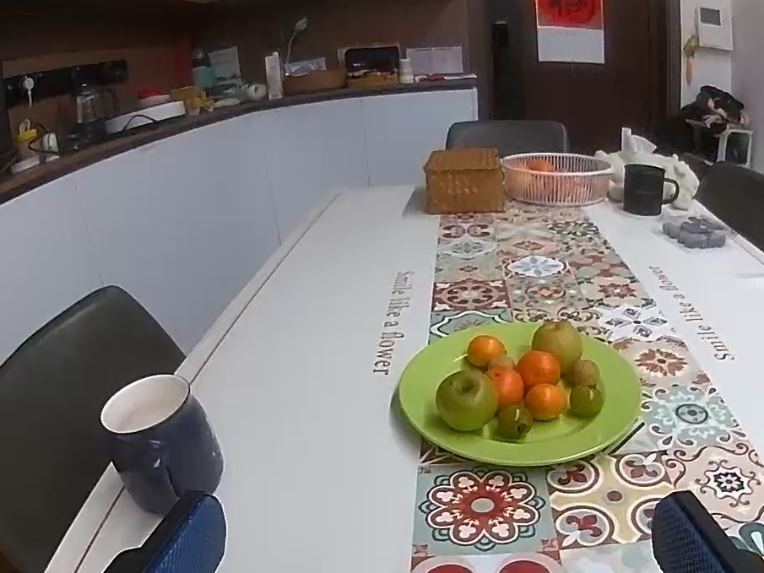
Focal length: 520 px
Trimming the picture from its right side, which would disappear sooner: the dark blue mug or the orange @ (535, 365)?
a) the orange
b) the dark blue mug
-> a) the orange
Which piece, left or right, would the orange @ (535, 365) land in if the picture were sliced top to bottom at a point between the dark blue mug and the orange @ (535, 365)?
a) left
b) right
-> b) right
